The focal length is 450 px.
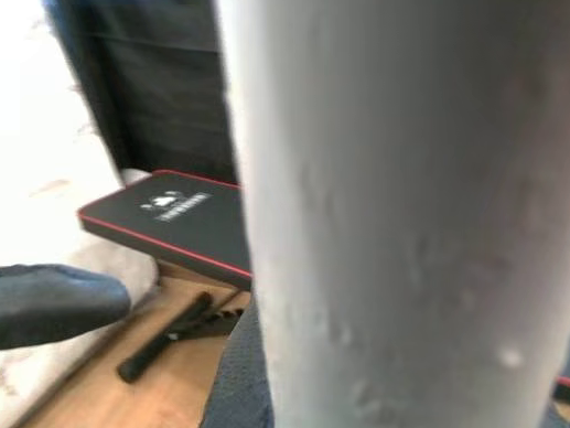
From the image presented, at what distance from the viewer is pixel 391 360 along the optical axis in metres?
0.071

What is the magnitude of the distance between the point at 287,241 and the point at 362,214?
1.5 centimetres

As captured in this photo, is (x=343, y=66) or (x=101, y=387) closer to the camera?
(x=343, y=66)

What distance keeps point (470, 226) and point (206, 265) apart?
75.9 cm

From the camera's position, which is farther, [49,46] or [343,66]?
[49,46]

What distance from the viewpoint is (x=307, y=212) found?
6.8 cm

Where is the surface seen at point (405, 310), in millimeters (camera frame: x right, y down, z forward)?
(18, 14, 67)

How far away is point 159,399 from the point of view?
106.8 cm

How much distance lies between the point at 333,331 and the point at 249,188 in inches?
1.10

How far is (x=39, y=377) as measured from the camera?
1.037m

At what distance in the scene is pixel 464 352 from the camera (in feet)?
0.230

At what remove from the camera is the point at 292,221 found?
0.232 feet

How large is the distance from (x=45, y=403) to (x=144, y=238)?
1.663 ft

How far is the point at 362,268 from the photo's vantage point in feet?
0.219

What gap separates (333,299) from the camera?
71mm

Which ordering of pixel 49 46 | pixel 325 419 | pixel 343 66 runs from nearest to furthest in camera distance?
pixel 343 66
pixel 325 419
pixel 49 46

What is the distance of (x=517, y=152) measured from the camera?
57 millimetres

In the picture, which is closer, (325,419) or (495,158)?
(495,158)

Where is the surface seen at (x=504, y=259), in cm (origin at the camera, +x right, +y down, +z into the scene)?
(3.2, 0.7, 6.4)

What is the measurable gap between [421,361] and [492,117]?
39 millimetres

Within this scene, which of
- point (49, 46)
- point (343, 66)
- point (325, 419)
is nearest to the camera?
point (343, 66)

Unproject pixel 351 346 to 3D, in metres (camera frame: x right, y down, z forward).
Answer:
(0.011, 0.021, 0.073)

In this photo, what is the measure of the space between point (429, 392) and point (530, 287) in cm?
2.3
